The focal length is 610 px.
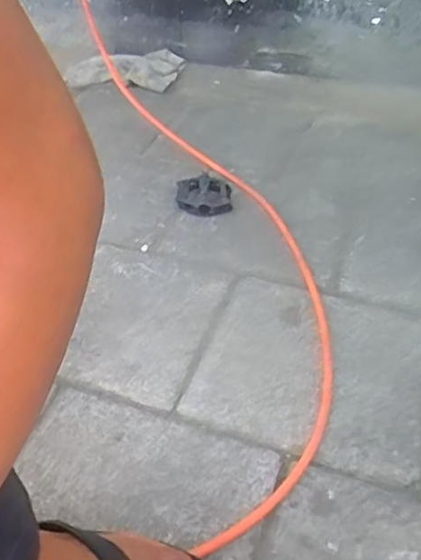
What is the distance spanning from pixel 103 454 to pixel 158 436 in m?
0.055

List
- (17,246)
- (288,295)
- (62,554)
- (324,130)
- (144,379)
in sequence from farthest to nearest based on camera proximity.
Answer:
1. (324,130)
2. (288,295)
3. (144,379)
4. (62,554)
5. (17,246)

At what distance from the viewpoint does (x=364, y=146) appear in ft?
3.381

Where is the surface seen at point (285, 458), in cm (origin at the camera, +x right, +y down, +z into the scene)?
(6.9, 16.6, 58.3)

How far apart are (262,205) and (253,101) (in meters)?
0.338

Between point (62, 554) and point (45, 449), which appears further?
point (45, 449)

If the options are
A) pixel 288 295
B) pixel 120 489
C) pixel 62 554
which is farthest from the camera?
pixel 288 295

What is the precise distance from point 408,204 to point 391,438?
16.93 inches

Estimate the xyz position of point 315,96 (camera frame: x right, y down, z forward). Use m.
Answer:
(0.189, -0.332, 1.102)

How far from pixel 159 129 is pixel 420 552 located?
68.9 cm

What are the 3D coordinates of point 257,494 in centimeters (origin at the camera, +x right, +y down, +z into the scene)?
(4.1, 19.0, 55.5)

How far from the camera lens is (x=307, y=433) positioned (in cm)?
60.4

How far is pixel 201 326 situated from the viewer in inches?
27.53

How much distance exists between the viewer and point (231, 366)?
662mm

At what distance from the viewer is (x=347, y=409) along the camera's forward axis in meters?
0.636

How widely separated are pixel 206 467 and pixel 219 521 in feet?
0.170

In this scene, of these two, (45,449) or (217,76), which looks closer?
(45,449)

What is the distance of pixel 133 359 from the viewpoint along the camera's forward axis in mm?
661

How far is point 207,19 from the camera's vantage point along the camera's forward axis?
1.140m

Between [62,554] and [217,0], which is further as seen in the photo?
[217,0]

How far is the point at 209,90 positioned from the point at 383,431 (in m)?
0.724

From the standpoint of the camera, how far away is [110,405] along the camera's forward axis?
0.617m

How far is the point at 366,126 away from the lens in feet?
3.517
